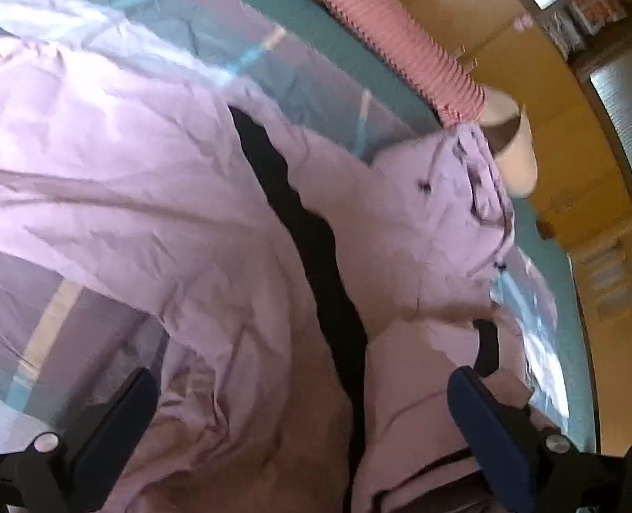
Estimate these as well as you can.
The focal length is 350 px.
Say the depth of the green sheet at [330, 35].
70.5 centimeters
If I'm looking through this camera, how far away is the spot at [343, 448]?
23.4 centimeters
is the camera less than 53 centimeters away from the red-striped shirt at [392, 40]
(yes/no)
No
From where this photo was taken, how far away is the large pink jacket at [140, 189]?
22.3 centimeters
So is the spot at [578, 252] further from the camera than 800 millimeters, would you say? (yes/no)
Yes
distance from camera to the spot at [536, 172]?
93.2 centimeters
